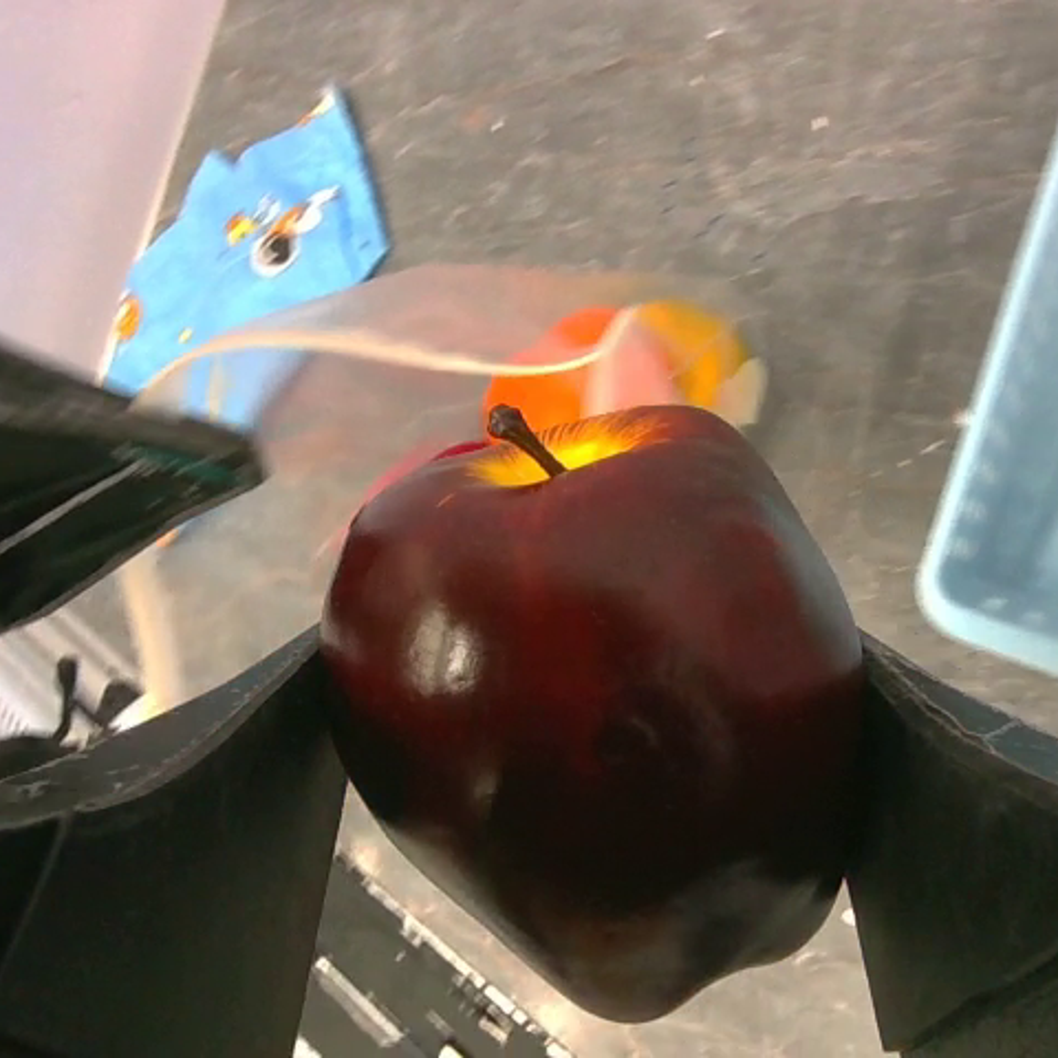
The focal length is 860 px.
Before I pick it up, is the red apple at pixel x=594, y=644 wider than 1.3 in? Answer yes or no. Answer: yes
What's the camera's distance to the red apple at pixel x=594, y=644? Answer: 3.9 in
What is the true 3D distance from the cloth at pixel x=276, y=230 to the red apple at pixel x=594, y=644? Answer: 21.4 in
What's the depth to the cloth? Answer: 21.8 in
